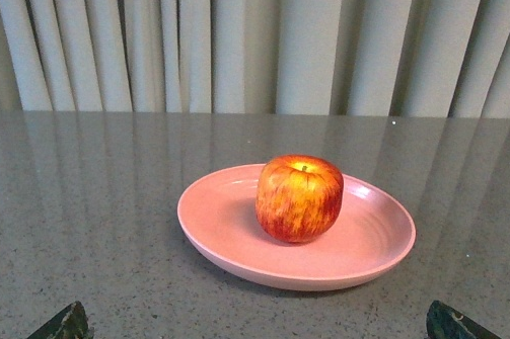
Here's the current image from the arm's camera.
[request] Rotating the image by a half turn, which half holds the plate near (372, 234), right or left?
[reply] left
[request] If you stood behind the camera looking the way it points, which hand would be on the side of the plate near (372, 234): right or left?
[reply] right
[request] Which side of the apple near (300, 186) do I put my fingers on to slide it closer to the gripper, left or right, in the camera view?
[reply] right
